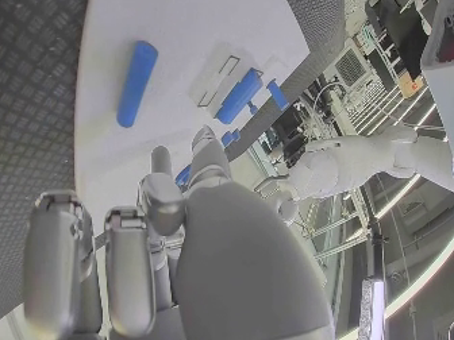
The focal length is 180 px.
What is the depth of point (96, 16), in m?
0.069
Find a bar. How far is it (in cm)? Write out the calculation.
Position in the image: (137, 82)
Edge pixels: (123, 127), (148, 41)
Size in the image = √((148 - 123)² + (127 - 41)²) = 90 px
Real size ≈ 4.9 cm
Depth = focal length × real size / size in the image = 180 × 4.9 / 90 = 9.8 cm
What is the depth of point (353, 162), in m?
0.364
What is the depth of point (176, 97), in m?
0.176
